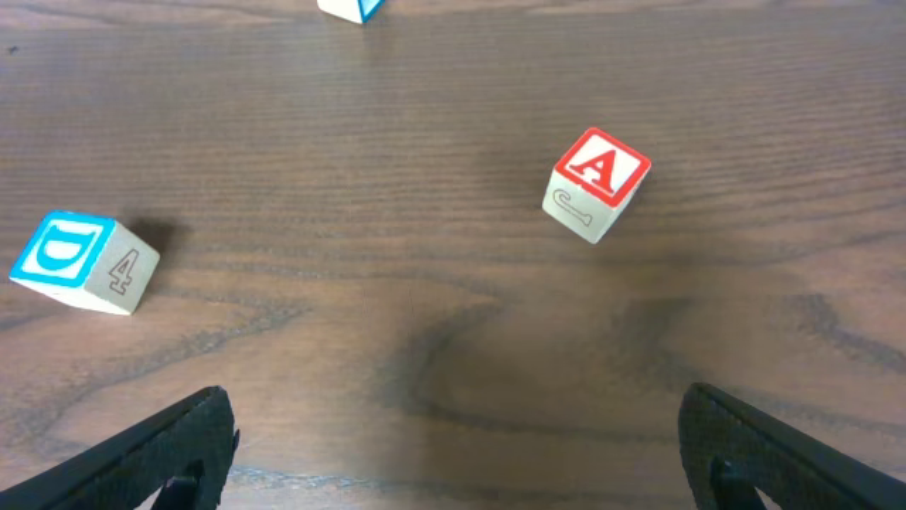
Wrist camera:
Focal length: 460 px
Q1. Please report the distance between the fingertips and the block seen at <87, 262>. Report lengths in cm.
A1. 15.6 centimeters

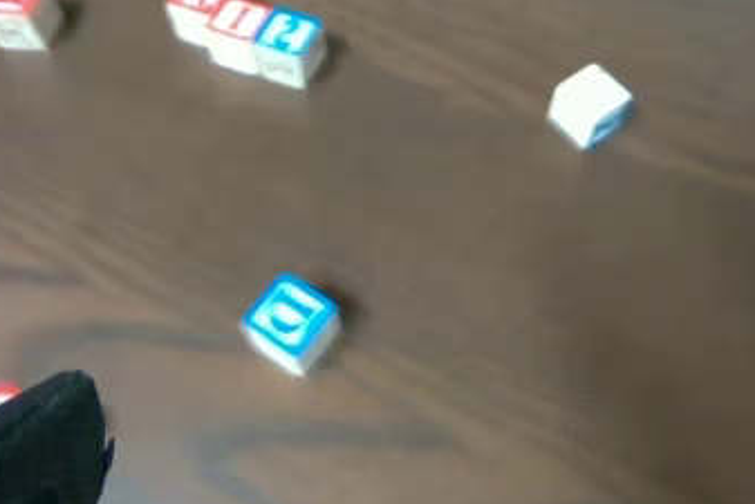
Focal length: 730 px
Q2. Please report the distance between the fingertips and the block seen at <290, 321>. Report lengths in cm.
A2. 23.6 centimeters

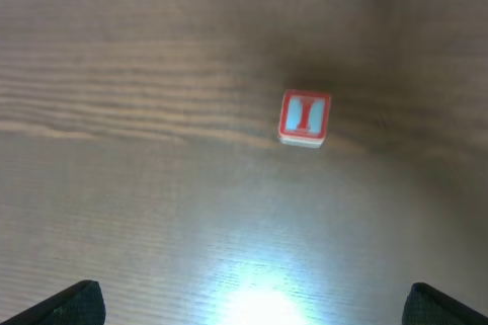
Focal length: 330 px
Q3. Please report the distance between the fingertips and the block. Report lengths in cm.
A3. 14.9 centimeters

